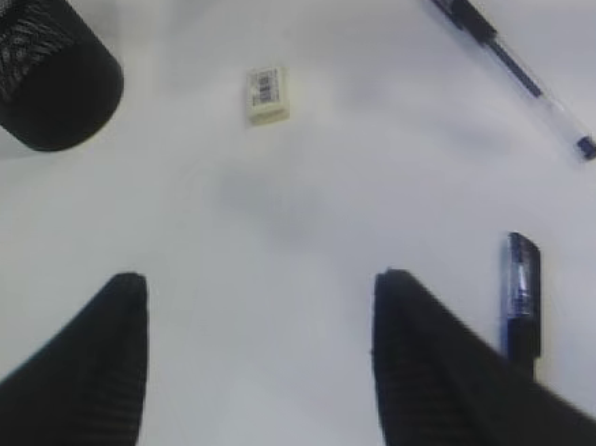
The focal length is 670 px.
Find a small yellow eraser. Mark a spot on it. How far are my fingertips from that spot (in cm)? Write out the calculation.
Where the fingertips would meet: at (260, 318), depth ≈ 12.0 cm
Small yellow eraser: at (268, 83), depth ≈ 37.5 cm
Ahead = object depth - fingertip depth = 37.5 - 12.0 = 25.5 cm
Right of the fingertips ≈ 1.0 cm
Down from the fingertips ≈ -6.5 cm
Distance = √(ahead² + right² + down²) = √(25.5² + 1.0² + (-6.5)²) = 26.3 cm
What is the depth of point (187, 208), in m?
0.363
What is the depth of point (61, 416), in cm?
7.5
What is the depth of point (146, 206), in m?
0.373
